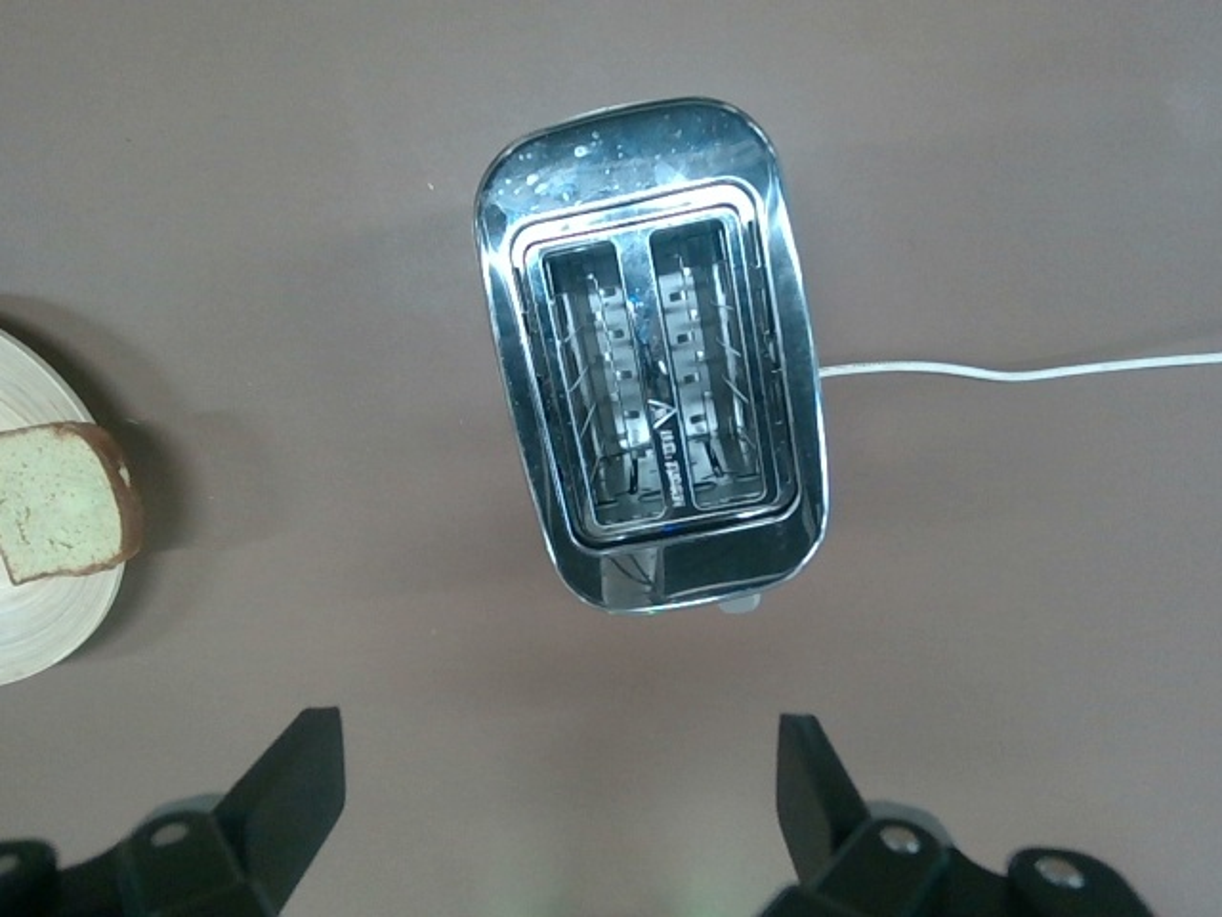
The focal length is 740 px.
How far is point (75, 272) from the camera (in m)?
0.54
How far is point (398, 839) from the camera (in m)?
0.65
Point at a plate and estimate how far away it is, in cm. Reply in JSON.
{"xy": [48, 616], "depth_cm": 57.4}
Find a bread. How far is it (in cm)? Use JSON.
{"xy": [69, 505], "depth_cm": 52.0}
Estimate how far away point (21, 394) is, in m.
0.54
